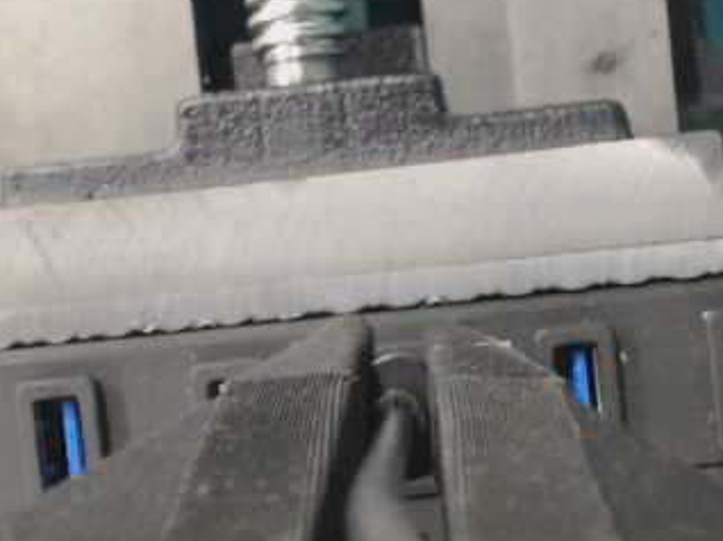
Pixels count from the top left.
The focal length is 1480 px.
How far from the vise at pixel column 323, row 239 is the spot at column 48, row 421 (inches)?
roughly 1.6 inches
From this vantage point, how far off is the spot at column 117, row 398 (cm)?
roughly 18.3 centimeters
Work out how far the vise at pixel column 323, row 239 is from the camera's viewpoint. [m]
roughly 0.183 meters
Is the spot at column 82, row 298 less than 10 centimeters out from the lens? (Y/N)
N
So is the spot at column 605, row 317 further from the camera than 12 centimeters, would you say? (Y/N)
Y
